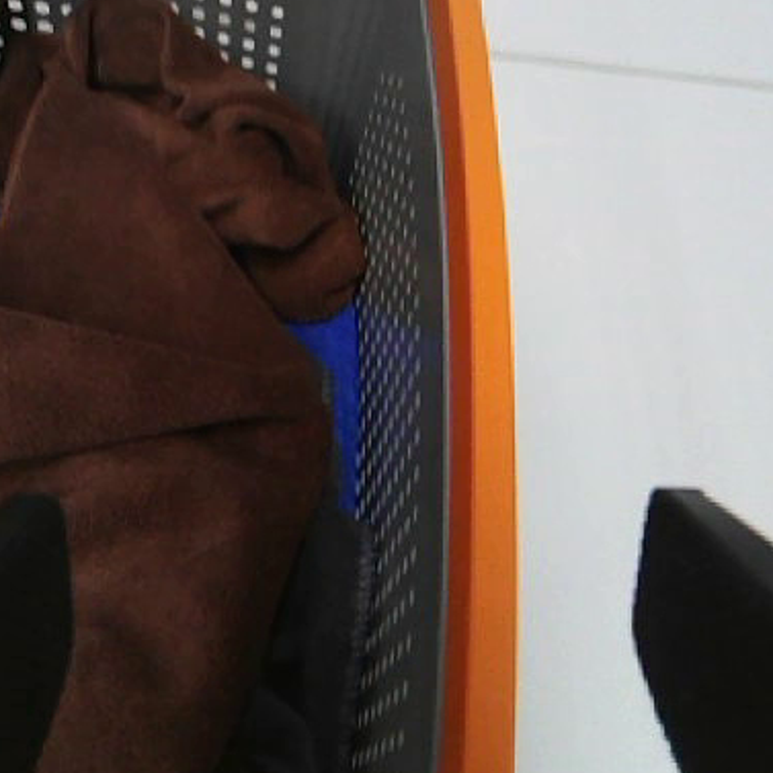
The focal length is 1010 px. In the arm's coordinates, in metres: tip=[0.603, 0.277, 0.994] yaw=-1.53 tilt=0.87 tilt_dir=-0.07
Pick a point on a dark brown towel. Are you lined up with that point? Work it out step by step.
Dark brown towel: pixel (50, 365)
Going straight down, the gripper lands at: (250, 718)
Offset right in the picture ≈ -0.061 m
Offset up in the picture ≈ 0.087 m
Picture right, in the arm's axes = (cos(yaw), sin(yaw)) = (cos(-1.53), sin(-1.53)) = (0.041, -0.999)
Picture up, in the arm's axes = (-sin(yaw), cos(yaw)) = (0.999, 0.041)
Move = offset right * picture right + offset up * picture up = -0.061 * (0.041, -0.999) + 0.087 * (0.999, 0.041) = (0.084, 0.065) m
Target = tip + move = (0.603, 0.277) + (0.084, 0.065) = (0.687, 0.342) m
Length of the move = sqrt(0.084^2 + 0.065^2) = 0.106 m
Lined up (within 0.02 m)? 0.106 >= 0.02, so no
